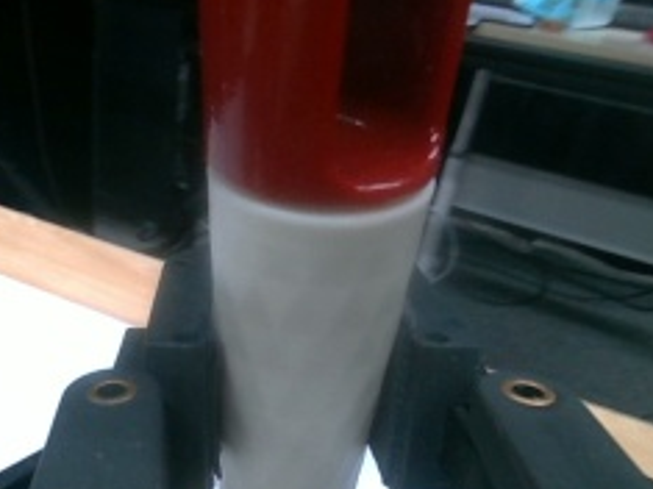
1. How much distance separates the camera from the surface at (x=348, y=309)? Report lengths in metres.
0.069 m
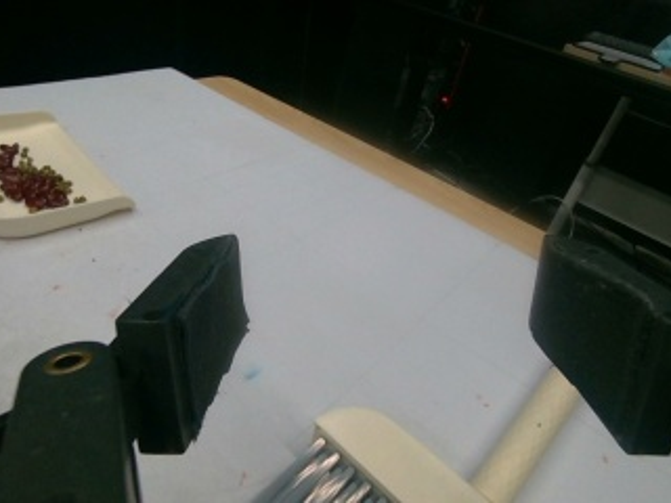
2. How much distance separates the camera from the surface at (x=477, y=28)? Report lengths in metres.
1.036 m
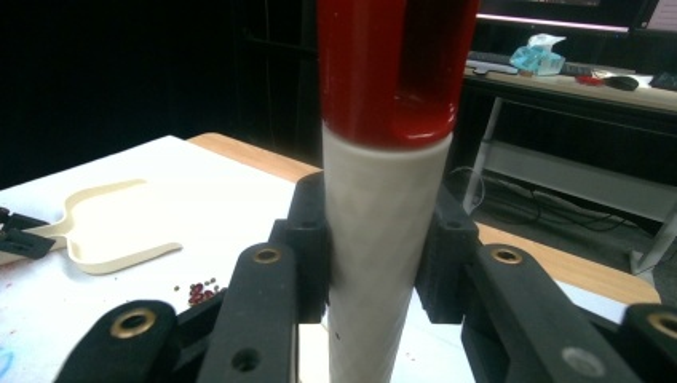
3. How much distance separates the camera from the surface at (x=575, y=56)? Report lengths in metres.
1.583 m
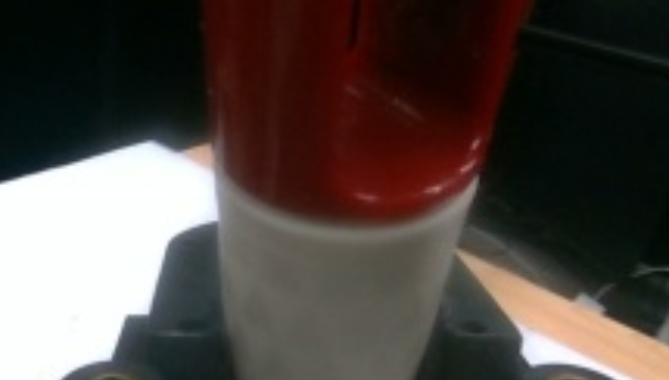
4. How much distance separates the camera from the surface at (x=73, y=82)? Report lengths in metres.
1.347 m
